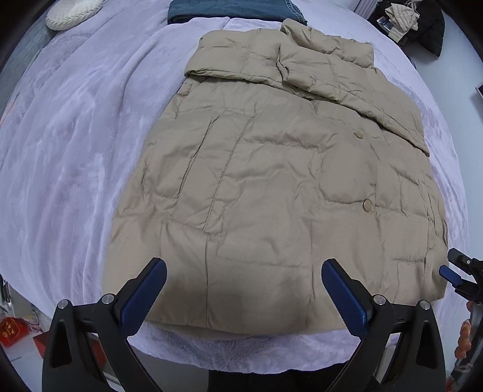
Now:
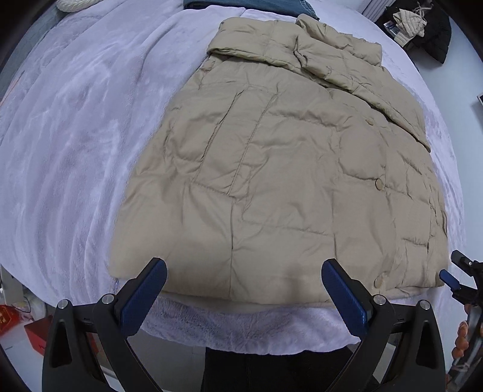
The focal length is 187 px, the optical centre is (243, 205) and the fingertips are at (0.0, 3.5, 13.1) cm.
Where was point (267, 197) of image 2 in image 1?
[241, 232]
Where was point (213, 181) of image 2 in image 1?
[189, 218]
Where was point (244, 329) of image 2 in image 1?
[224, 352]
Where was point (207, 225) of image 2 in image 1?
[183, 262]
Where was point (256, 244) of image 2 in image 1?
[230, 280]
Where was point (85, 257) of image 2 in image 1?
[83, 287]
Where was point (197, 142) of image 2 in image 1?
[172, 178]
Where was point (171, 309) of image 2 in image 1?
[158, 334]
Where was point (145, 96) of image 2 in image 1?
[127, 127]
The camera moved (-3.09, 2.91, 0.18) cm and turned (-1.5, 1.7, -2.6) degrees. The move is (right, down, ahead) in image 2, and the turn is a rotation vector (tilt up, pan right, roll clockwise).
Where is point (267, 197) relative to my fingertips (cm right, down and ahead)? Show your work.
In image 1: (241, 232)
Lens distortion: small
Corrected for the turn = (241, 232) rotated by (1.5, -1.7, 2.6) degrees = (234, 227)
Shift in x = 234 - 267 = -33 px
Pixels from centre = 234 - 243 = -9 px
Depth = (focal length * move right - pixels from centre * move ahead) / shift = (187 * (-3.09) - (-9) * 0.18) / (-33) = (-577.83 - (-1.62)) / (-33) = -576.21 / (-33) = 17.5 cm
Right of the camera = (x - centre x) * depth / focal length = (267 - 243) * 17.5 / 187 = 2.2 cm
Down from the camera = (y - centre y) * depth / focal length = (197 - 205) * 17.5 / 187 = -0.7 cm
From the fingertips = (right, down, depth) - fingertips = (2.2, -0.7, 17.5) - (0.0, 3.5, 13.1) = (2.2, -4.2, 4.4) cm
If I closed now, would that point be between the fingertips? no
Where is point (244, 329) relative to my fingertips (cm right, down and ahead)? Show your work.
In image 1: (224, 352)
Lens distortion: too large to triangulate
Depth by eye ≈ 14.8 cm
Right of the camera ≈ 0.1 cm
Down from the camera ≈ 11.6 cm
From the fingertips = (right, down, depth) - fingertips = (0.1, 11.6, 14.8) - (0.0, 3.5, 13.1) = (0.1, 8.1, 1.7) cm
If I closed now, would that point be between the fingertips? no
